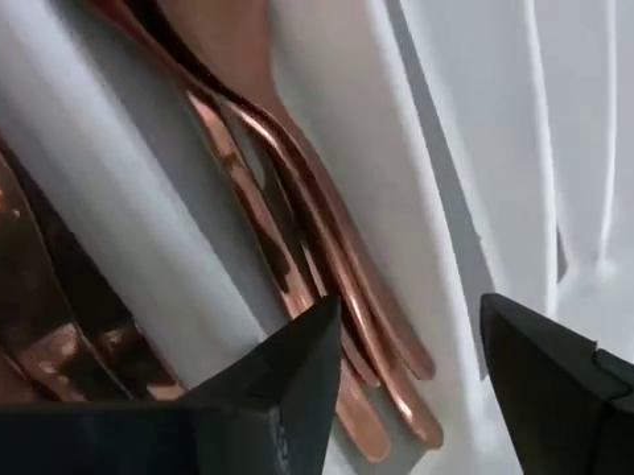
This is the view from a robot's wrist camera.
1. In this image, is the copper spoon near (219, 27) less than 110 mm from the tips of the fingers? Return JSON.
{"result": true}
